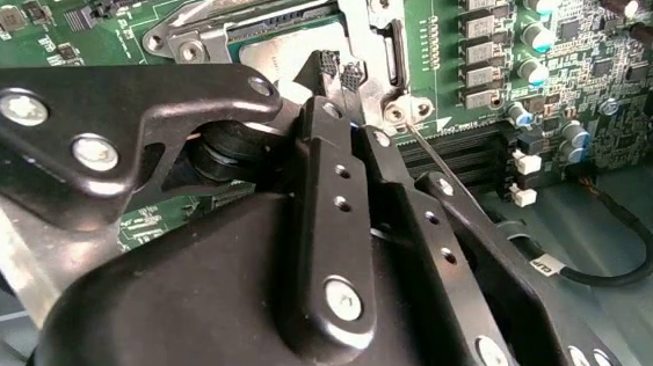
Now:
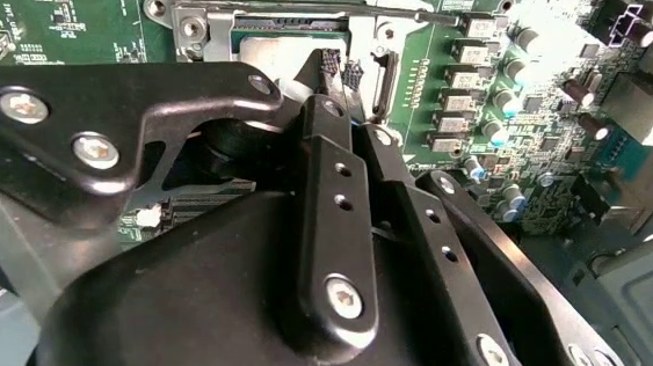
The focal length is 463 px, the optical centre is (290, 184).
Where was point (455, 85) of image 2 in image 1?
[471, 34]
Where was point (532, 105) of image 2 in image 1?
[569, 32]
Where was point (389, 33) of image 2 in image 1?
[383, 1]
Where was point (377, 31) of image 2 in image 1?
[371, 4]
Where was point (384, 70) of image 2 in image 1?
[390, 40]
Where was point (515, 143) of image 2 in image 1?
[561, 76]
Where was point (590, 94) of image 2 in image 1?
[633, 2]
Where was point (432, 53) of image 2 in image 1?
[437, 9]
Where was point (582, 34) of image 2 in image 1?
out of view
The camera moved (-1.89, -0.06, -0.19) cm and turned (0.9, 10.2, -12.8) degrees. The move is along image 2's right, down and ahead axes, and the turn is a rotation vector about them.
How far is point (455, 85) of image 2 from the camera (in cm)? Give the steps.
In image 1: (471, 34)
Lens distortion: small
Without the rotation = (471, 34) rotated by (-0.9, -10.2, 12.8) degrees = (407, 82)
Disparity in x = 407 − 455 = -48 px
Pixels from centre = 407 − 290 = 117 px
Depth = (focal length × move right − pixels from centre × move ahead) / disparity = (463 × (-1.89) − 117 × (-0.19)) / (-48) = (-875.07 − (-22.23)) / (-48) = -852.84 / (-48) = 17.8 cm
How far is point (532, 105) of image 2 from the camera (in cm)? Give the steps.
In image 1: (569, 32)
Lens distortion: small
Without the rotation = (569, 32) rotated by (-0.9, -10.2, 12.8) degrees = (489, 104)
Disparity in x = 489 − 532 = -43 px
Pixels from centre = 489 − 290 = 199 px
Depth = (focal length × move right − pixels from centre × move ahead) / disparity = (463 × (-1.89) − 199 × (-0.19)) / (-43) = (-875.07 − (-37.81)) / (-43) = -837.26 / (-43) = 19.5 cm
